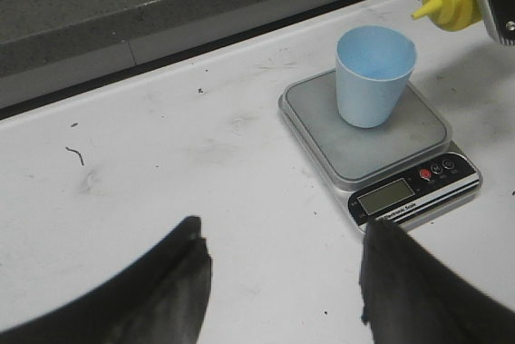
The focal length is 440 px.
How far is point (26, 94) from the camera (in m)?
0.515
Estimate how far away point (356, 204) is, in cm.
42.6
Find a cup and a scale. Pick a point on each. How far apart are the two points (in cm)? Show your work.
Cup: pixel (375, 55), depth ≈ 44.2 cm
Scale: pixel (400, 171), depth ≈ 44.9 cm
Offset across the image ≈ 11.8 cm
Depth offset = 44.9 − 44.2 = 0.7 cm
Straight-line distance = √(offset across the image² + depth offset²) = √(11.8² + 0.7²) = 11.8 cm
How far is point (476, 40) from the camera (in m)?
0.607
